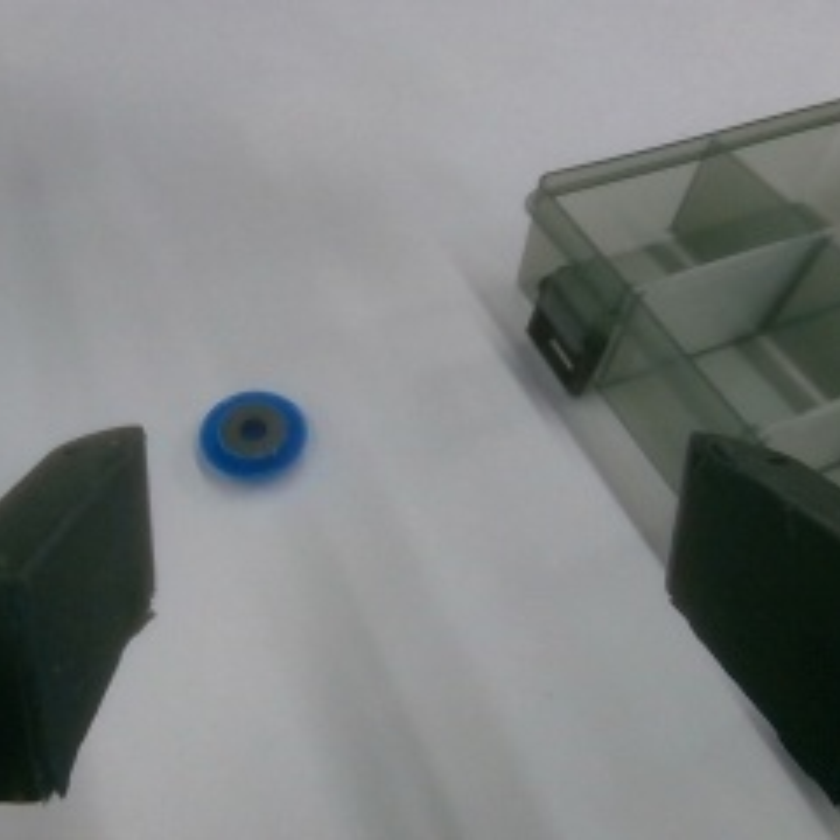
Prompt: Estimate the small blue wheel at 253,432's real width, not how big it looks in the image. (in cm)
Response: About 3 cm across.

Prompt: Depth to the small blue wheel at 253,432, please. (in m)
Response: Roughly 0.21 m.

